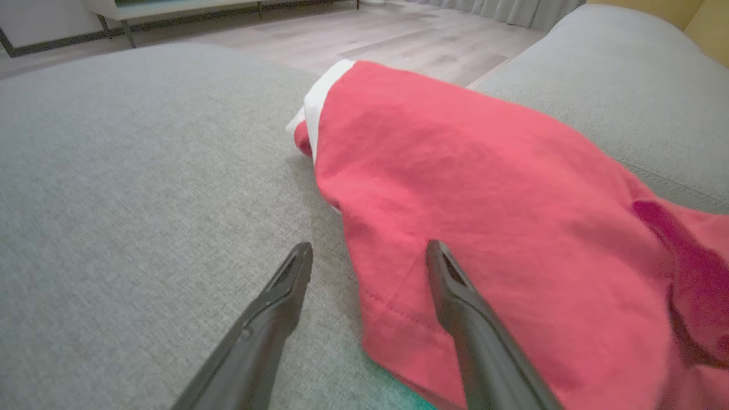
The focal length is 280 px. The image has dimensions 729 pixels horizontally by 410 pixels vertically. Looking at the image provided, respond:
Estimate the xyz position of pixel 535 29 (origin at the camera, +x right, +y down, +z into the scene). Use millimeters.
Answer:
(1592, -1849, 2542)

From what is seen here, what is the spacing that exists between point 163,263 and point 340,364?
0.089 metres

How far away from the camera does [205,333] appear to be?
0.103 m

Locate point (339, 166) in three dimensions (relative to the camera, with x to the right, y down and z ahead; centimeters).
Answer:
(-1.1, -2.6, 11.9)

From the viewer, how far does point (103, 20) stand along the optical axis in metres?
1.437

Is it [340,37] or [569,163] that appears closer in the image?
[569,163]

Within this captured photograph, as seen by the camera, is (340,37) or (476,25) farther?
(476,25)

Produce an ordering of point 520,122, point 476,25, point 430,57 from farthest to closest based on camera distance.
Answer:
point 476,25 → point 430,57 → point 520,122

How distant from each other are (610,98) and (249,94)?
1.548ft

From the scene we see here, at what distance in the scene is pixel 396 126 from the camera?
115 mm

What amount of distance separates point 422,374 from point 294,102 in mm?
239

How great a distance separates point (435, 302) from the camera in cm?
8.7

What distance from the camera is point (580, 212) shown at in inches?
3.61

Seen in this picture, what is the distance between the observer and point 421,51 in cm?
171.6

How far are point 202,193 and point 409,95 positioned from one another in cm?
11.9

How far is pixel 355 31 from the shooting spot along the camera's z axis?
6.313 ft

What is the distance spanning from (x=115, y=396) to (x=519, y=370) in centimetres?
12.1

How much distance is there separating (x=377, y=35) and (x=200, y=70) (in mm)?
1970

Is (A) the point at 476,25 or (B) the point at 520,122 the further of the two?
(A) the point at 476,25

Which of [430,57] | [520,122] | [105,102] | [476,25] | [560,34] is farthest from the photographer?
[476,25]

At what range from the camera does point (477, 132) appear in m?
0.109

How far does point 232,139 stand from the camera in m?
0.193

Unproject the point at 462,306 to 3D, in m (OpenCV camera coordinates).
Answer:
(0.027, 0.021, 0.077)
